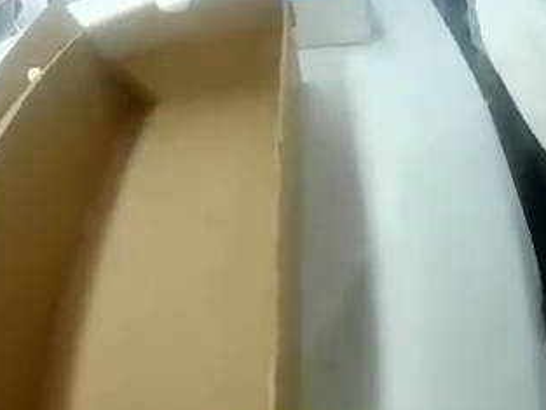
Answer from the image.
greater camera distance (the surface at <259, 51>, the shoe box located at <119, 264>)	surface at <259, 51>
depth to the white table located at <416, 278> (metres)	0.170
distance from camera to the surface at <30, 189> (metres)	0.174
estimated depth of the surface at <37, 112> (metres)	0.185
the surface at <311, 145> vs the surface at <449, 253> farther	surface at <311, 145>
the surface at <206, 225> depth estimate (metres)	0.206
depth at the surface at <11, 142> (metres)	0.164
